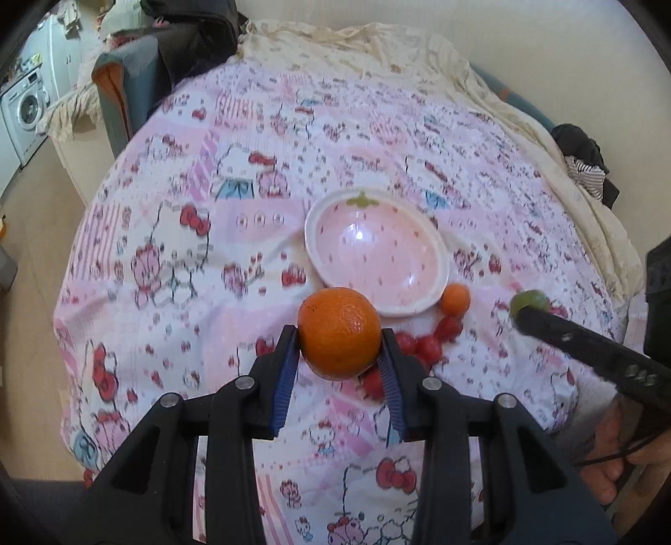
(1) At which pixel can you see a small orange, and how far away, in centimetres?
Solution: [456, 298], 29cm
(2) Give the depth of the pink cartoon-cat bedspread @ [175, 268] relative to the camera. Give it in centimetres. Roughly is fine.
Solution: Around 25cm.
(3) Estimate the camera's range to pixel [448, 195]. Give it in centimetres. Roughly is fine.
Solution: Around 42cm.
